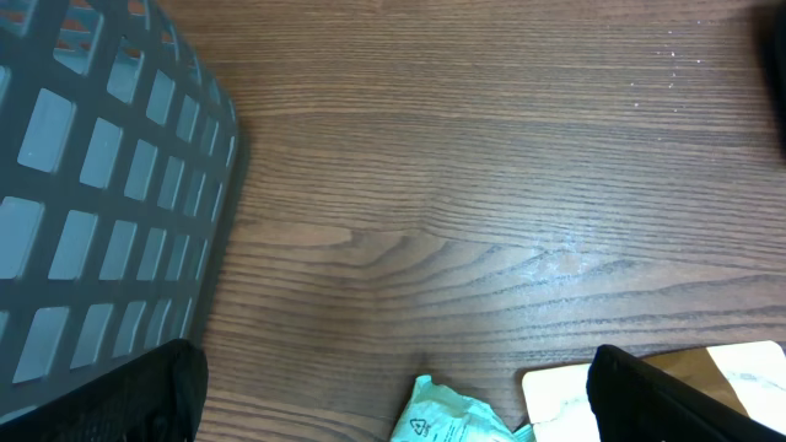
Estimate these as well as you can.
Q: Using the camera on the wrist, should the hand be nudged up or down to point right at the green packet near x=446, y=416?
(a) up (b) down
A: (b)
Q: Gripper needs to go left or right to reach the green packet near x=446, y=416?
(a) left (b) right
A: (b)
